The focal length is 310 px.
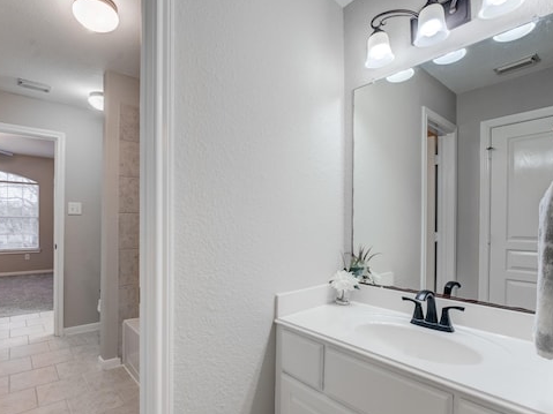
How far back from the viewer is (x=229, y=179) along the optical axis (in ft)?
4.20

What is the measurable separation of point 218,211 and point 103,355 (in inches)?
82.9

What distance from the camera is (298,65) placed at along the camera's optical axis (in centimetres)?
160

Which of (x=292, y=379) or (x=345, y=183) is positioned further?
(x=345, y=183)

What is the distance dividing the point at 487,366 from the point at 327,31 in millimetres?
1688

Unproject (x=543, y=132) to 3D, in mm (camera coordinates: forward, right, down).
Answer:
(1301, 992, -277)

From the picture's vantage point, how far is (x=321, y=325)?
1.33 m

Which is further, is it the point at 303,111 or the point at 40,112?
the point at 40,112

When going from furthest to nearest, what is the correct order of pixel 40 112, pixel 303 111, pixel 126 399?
pixel 40 112 > pixel 126 399 > pixel 303 111

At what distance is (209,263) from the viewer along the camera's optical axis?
120 cm

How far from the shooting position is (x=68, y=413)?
1.76 m

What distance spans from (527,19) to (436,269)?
1.05 meters

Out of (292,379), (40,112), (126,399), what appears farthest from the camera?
(40,112)

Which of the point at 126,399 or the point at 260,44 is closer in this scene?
the point at 260,44

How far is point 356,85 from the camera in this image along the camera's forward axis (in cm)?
184

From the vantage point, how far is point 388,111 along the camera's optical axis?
178 centimetres

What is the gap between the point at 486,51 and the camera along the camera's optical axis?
56.4 inches

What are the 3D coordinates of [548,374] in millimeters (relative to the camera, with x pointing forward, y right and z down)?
(985, 796, 498)

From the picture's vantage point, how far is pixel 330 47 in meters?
1.80

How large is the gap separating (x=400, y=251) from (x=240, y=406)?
3.60 ft

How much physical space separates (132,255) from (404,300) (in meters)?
2.20

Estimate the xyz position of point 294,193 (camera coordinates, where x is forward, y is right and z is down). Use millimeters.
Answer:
(1551, 82, -65)

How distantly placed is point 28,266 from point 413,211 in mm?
7751
